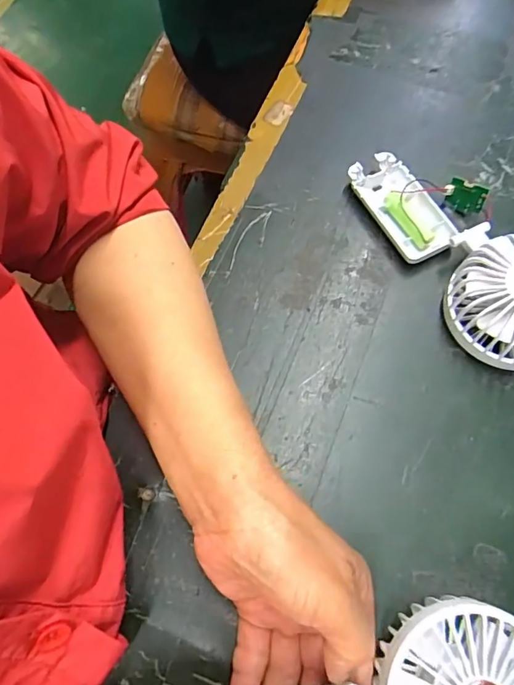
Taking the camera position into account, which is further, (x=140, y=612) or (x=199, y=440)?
(x=140, y=612)

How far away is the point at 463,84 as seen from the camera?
42.3 cm

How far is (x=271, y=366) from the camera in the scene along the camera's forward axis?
0.339 m

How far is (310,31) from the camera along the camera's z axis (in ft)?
1.488

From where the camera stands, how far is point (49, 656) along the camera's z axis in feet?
0.734

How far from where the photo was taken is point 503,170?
388mm

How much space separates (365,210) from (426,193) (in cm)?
4.5

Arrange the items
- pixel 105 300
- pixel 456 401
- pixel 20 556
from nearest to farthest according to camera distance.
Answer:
pixel 20 556
pixel 105 300
pixel 456 401

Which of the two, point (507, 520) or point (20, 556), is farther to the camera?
point (507, 520)

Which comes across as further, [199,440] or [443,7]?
[443,7]

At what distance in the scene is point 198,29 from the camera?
22.06 inches

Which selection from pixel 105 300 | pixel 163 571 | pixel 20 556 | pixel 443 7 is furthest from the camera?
pixel 443 7

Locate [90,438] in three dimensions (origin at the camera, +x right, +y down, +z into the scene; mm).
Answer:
(-71, 41, 209)

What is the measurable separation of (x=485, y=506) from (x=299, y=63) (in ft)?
1.270

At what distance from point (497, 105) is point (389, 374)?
0.261 metres

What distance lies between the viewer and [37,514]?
0.608ft

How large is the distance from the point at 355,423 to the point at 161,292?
0.506 feet

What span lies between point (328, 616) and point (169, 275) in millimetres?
183

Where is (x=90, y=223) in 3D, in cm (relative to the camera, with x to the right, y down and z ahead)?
(-8.6, -6.2, 25.3)

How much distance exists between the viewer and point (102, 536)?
23.9 cm

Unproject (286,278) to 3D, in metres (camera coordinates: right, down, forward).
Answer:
(0.022, -0.047, 0.362)

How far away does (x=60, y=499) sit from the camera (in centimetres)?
19.7

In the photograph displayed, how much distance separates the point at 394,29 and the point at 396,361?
0.322 m
